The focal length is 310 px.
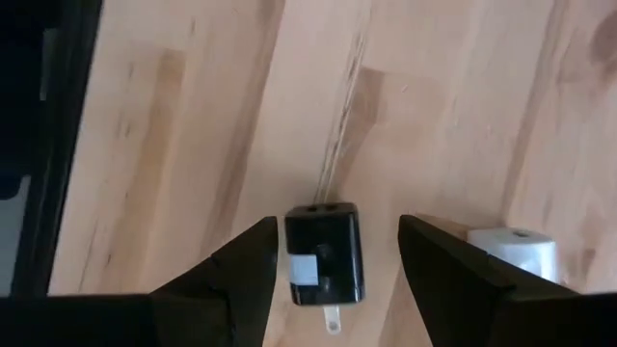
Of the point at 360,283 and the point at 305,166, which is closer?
the point at 360,283

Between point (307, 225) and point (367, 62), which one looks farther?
point (367, 62)

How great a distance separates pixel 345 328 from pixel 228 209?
0.288 feet

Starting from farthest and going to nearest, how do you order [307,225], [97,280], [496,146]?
[97,280]
[496,146]
[307,225]

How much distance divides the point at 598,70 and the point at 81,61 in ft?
0.861

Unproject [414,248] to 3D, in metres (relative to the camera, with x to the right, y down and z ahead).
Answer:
(0.029, 0.022, 0.093)

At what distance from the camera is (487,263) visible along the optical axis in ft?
0.231

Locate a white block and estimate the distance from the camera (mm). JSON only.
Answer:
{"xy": [515, 252], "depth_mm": 126}

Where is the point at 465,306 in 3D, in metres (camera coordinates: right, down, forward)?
(0.033, 0.029, 0.069)

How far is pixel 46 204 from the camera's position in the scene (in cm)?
17.3

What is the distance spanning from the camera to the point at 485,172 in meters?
0.154

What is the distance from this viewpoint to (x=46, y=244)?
17.4 cm

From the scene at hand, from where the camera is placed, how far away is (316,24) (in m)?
0.157

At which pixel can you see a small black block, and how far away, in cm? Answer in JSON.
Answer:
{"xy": [324, 255], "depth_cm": 13.1}

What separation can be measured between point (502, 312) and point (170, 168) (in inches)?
6.29

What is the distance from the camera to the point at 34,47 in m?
0.169

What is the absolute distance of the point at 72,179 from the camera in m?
0.171

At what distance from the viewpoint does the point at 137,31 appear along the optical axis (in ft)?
0.539
